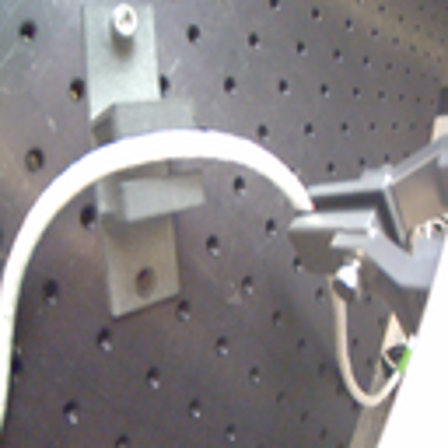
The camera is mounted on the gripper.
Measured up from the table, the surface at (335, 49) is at 0.000 meters.
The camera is 0.133 meters above the table.
